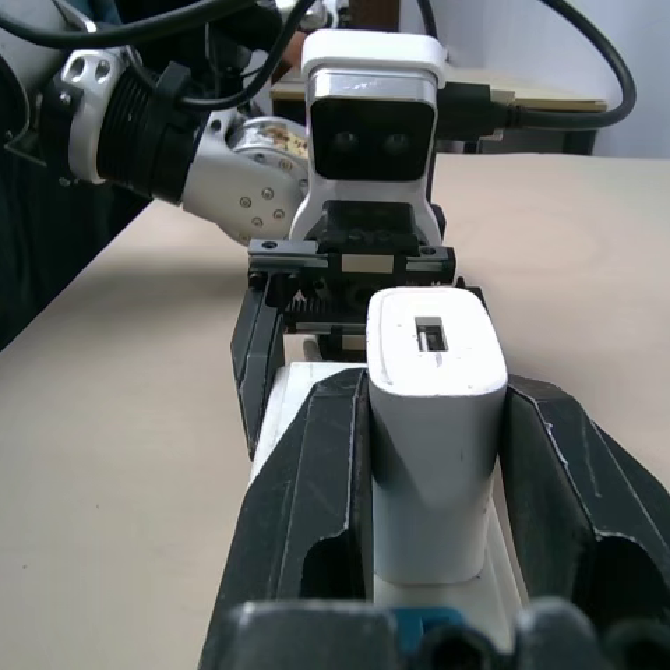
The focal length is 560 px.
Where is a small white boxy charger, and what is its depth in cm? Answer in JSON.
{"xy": [438, 377], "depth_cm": 8.5}
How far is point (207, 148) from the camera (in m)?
0.255
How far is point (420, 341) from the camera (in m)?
0.095
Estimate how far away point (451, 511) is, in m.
0.094
